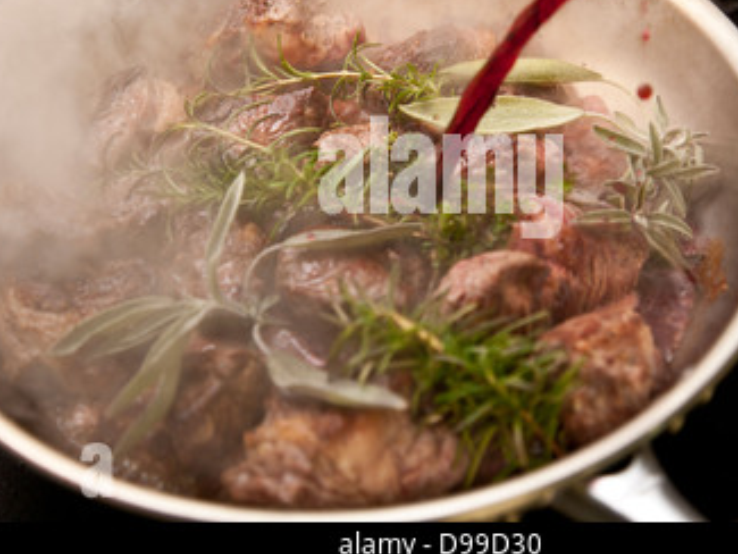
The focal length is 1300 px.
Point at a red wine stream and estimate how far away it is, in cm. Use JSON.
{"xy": [534, 23], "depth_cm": 44.0}
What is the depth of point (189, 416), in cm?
42.2
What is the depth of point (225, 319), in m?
0.44
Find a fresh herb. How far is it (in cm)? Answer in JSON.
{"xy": [155, 332], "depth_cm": 43.4}
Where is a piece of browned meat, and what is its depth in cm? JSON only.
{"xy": [344, 459], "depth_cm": 40.4}
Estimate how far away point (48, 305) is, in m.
0.45
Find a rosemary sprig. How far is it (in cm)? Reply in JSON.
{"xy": [464, 375], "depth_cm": 41.2}
